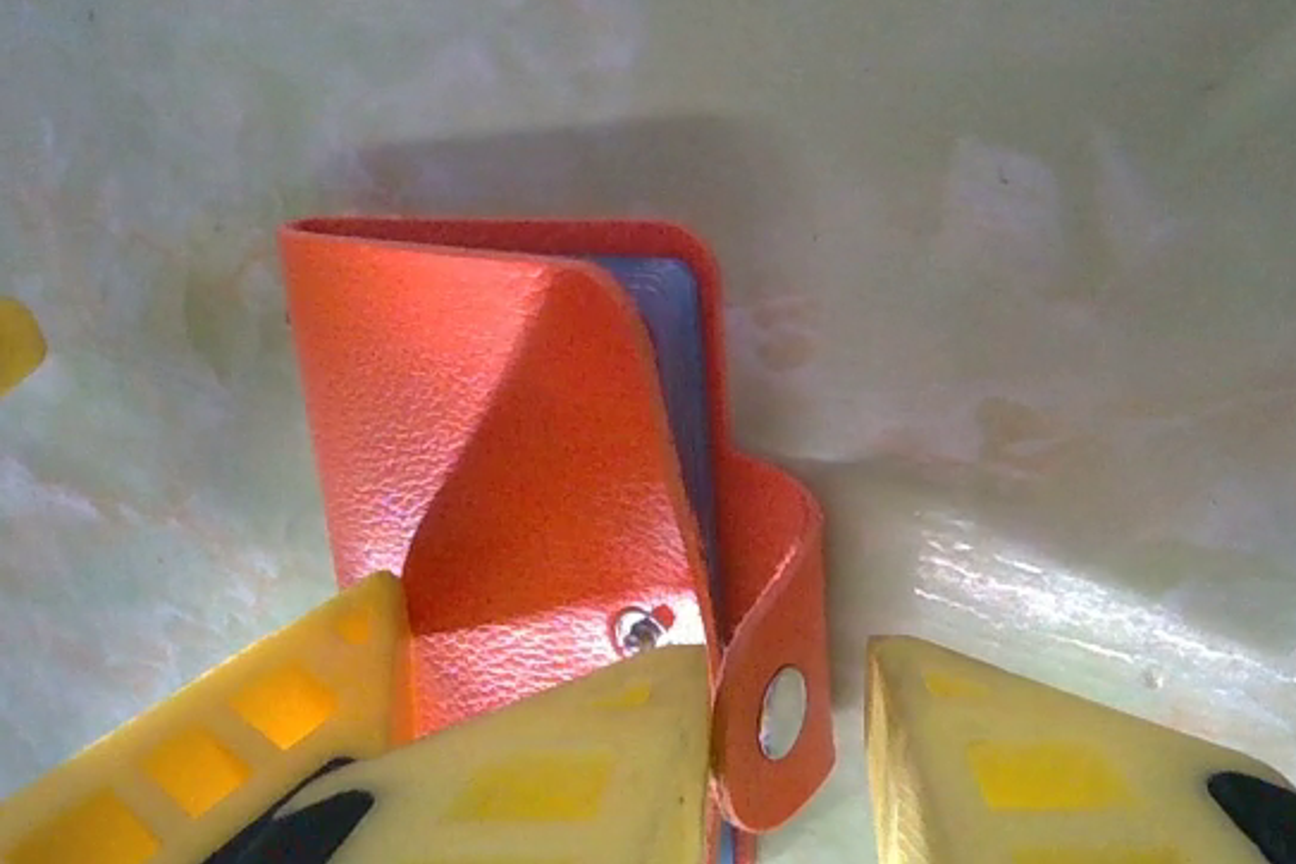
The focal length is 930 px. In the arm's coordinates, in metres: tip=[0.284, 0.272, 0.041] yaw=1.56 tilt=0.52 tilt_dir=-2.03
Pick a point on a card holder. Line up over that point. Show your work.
Card holder: at (490, 440)
Spot straight below the gripper: (887, 565)
Offset right in the image ~ -0.043 m
Offset up in the image ~ 0.018 m
Image right, in the arm's axes = (cos(yaw), sin(yaw)) = (cos(1.56), sin(1.56)) = (0.011, 1.000)
Image up, in the arm's axes = (-sin(yaw), cos(yaw)) = (-1.000, 0.011)
Move = offset right * image right + offset up * image up = -0.043 * (0.011, 1.000) + 0.018 * (-1.000, 0.011) = (-0.018, -0.043) m
Target = tip + move = (0.284, 0.272) + (-0.018, -0.043) = (0.266, 0.229) m
Length of the move = sqrt((-0.018)**2 + (-0.043)**2) = 0.047 m
Lined up already (within 0.02 m)? 0.047 >= 0.02, so no
